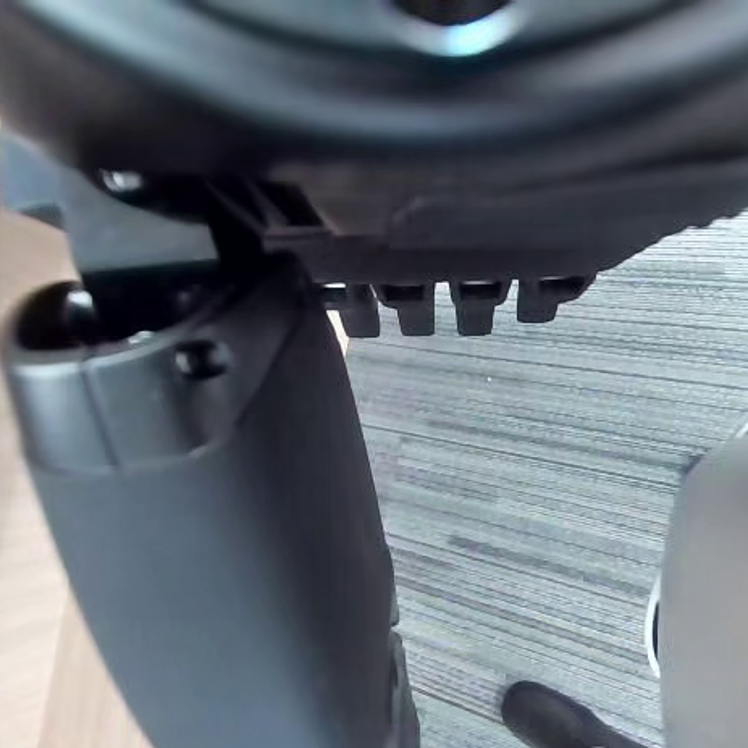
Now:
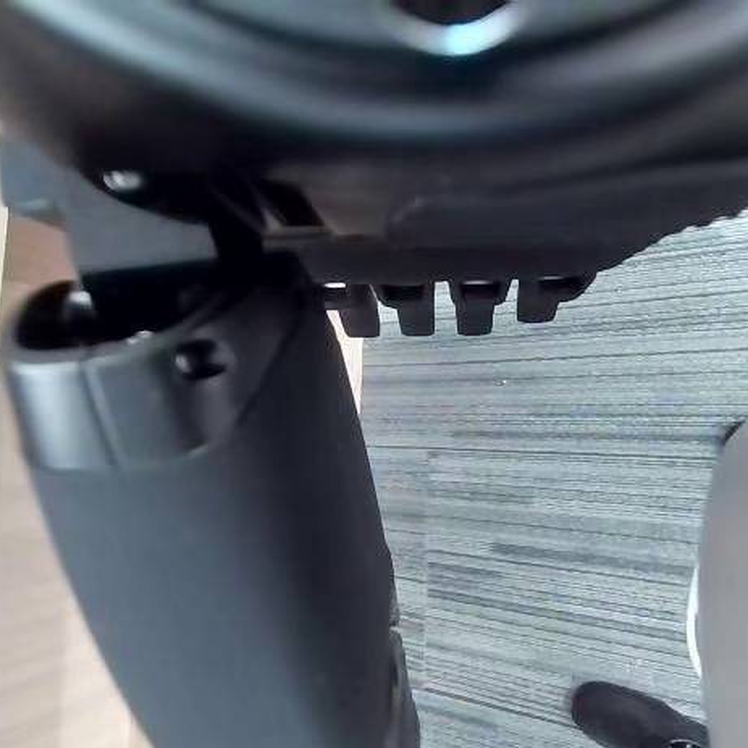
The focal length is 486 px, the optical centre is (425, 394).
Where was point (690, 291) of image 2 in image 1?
[683, 321]
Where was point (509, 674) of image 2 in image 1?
[446, 664]
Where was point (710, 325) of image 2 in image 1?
[695, 357]
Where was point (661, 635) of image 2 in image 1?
[598, 646]
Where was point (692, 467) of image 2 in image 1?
[654, 491]
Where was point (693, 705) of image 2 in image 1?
[617, 716]
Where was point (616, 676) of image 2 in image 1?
[549, 679]
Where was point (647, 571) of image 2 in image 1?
[594, 583]
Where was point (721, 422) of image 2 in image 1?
[689, 452]
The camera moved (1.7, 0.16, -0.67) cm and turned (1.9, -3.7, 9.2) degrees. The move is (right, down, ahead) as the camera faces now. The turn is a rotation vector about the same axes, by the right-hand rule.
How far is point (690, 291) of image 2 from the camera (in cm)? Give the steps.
Same point in image 1: (683, 321)
Lens distortion: small
With the camera's turn undone = (683, 321) rotated by (-1.9, 3.7, -9.2) degrees = (708, 291)
Disparity in x = 708 − 690 = 18 px
Pixels from centre = 708 − 425 = 283 px
Depth = (focal length × move right − pixels from centre × move ahead) ÷ disparity = (486 × 1.7 − 283 × (-0.67)) ÷ 18 = (826.2 − (-189.61)) ÷ 18 = 1015.81 ÷ 18 = 56.4 cm
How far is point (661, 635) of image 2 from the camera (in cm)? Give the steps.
Same point in image 1: (598, 646)
Lens distortion: small
With the camera's turn undone = (598, 646) rotated by (-1.9, 3.7, -9.2) degrees = (679, 639)
Disparity in x = 679 − 661 = 18 px
Pixels from centre = 679 − 425 = 254 px
Depth = (focal length × move right − pixels from centre × move ahead) ÷ disparity = (486 × 1.7 − 254 × (-0.67)) ÷ 18 = (826.2 − (-170.18)) ÷ 18 = 996.38 ÷ 18 = 55.4 cm
